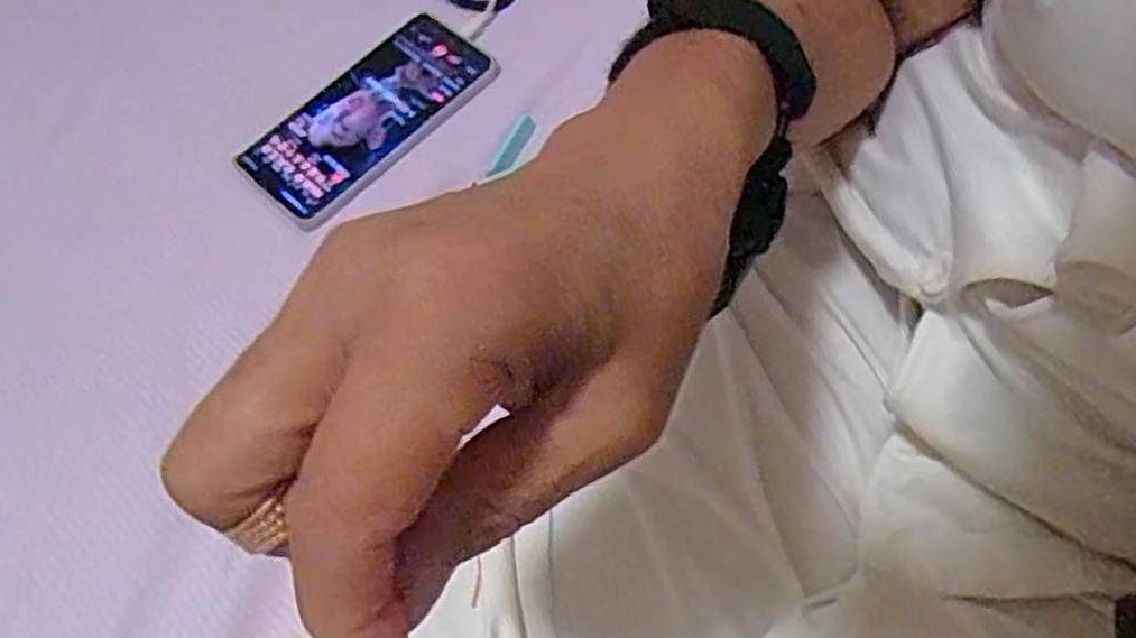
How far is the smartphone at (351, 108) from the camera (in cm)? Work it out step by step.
Opposite edges: (270, 199), (467, 40)
Actual size across the view ≈ 16.2 cm
Apparent size = sqrt((467 - 270)^2 + (199 - 40)^2) = 253 px
Focal length ≈ 860 px
Distance from the camera = focal length * actual size / apparent size = 860 * 16.2 / 253 = 55.1 cm
